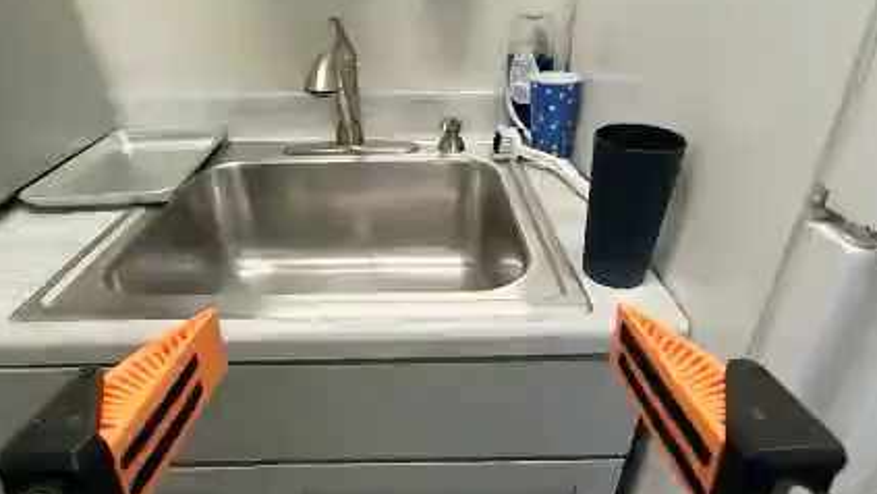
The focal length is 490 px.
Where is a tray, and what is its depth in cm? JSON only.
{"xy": [125, 171], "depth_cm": 84.4}
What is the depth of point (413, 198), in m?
0.916
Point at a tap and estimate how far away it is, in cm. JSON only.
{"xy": [336, 84], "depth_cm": 69.2}
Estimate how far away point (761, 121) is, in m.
0.394
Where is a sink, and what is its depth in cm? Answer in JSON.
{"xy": [322, 308], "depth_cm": 53.2}
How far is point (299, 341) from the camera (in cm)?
50.3
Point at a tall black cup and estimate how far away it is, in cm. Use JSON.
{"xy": [635, 206], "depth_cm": 50.6}
